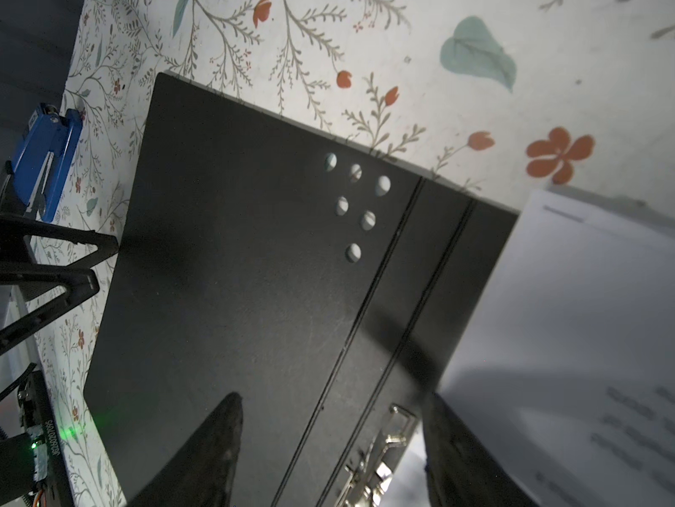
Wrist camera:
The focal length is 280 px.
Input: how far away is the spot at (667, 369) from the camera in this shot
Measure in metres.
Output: 0.076 metres.
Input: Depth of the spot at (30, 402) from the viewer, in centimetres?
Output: 36.8 centimetres.
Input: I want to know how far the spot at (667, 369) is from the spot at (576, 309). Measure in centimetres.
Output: 2.2 centimetres.
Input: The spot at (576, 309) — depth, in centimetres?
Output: 8.6 centimetres.
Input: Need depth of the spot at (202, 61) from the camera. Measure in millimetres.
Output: 196 millimetres.
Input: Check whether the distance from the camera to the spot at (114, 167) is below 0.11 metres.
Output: No.
